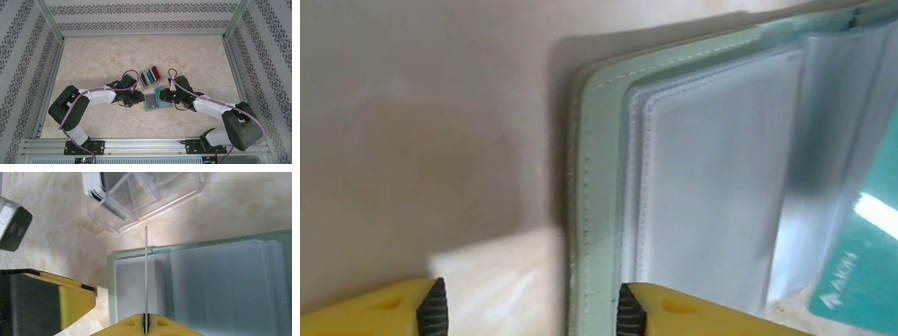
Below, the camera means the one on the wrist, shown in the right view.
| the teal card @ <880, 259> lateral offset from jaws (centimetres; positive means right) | 9.2 |
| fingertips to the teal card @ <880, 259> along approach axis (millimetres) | 30 |
